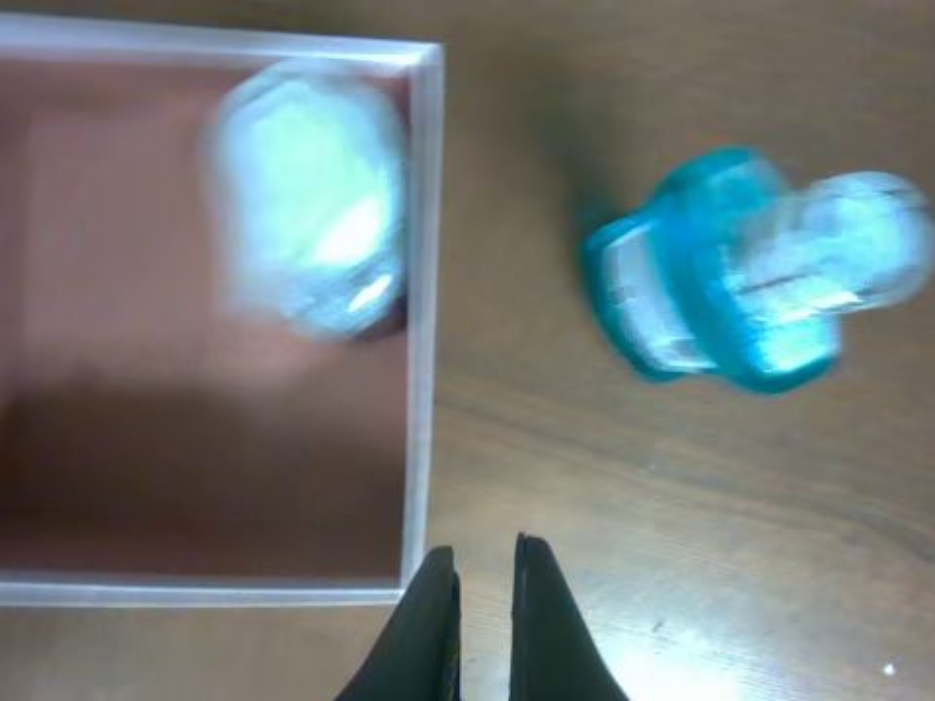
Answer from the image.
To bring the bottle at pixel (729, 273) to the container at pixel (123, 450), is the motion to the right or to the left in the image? Left
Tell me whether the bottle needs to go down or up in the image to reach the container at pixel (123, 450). Down
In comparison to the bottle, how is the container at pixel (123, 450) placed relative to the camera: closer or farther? Farther
